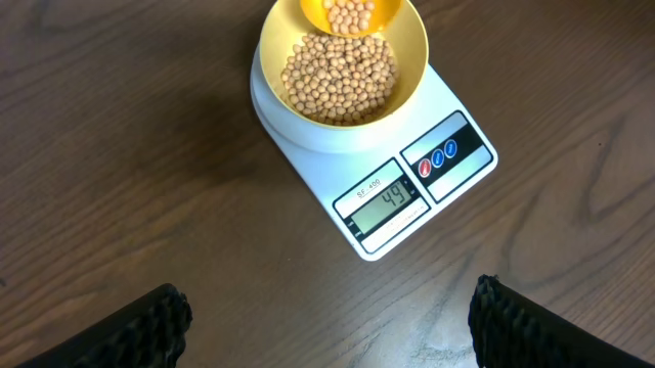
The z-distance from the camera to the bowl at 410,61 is 25.5 cm.
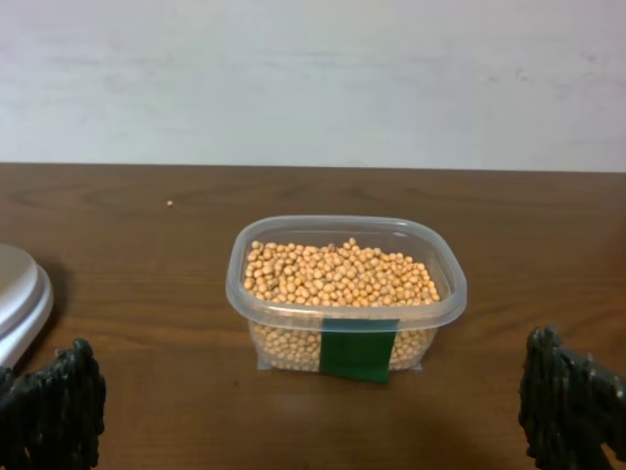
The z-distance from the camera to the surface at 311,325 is 25.1 cm.
